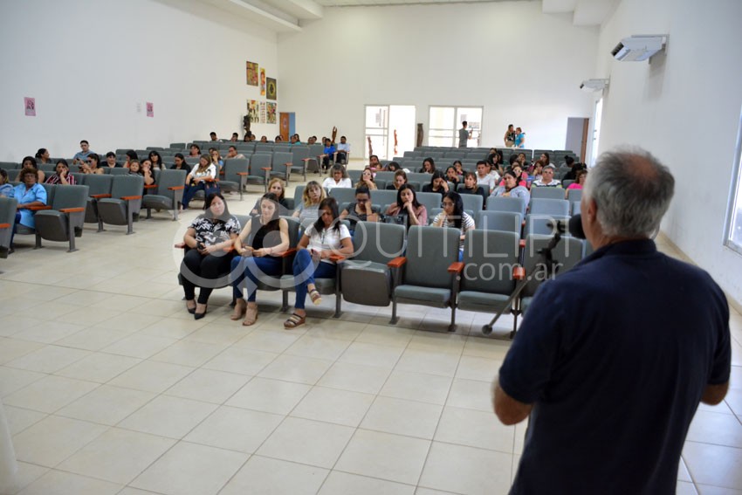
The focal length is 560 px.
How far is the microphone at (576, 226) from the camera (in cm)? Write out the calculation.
Opposite edges: (575, 214), (580, 239)
Actual size parallel to the image plane ≈ 6.1 cm
Size in pixels = √((580 - 575)² + (239 - 214)²) = 25 px
Distance from the camera = focal length × actual size / size in pixels = 560 × 6.1 / 25 = 136.6 cm
